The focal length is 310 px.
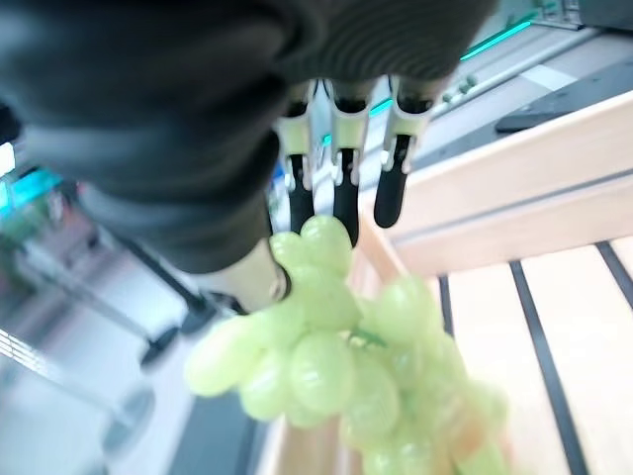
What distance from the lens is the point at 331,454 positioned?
217 millimetres

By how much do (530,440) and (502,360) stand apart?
6.6 cm

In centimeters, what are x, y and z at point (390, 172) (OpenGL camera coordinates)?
(3.9, 3.5, -14.0)

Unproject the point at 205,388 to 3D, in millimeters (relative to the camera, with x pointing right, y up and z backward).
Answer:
(-39, -56, -127)

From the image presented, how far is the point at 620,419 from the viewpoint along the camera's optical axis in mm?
204

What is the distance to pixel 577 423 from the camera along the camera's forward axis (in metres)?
0.217

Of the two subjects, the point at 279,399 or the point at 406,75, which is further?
the point at 279,399

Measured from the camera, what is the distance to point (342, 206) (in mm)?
158

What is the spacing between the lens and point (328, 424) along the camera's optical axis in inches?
8.74

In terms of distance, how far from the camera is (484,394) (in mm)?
151

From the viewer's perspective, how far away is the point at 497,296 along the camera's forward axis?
316 mm

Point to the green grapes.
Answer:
(335, 366)

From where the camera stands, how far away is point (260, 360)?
126 millimetres

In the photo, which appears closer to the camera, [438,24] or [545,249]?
[438,24]

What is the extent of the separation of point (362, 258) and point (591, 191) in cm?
20.5

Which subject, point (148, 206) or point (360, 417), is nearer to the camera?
point (148, 206)

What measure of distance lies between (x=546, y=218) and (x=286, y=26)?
33.7 centimetres

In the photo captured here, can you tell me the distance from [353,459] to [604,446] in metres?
0.163
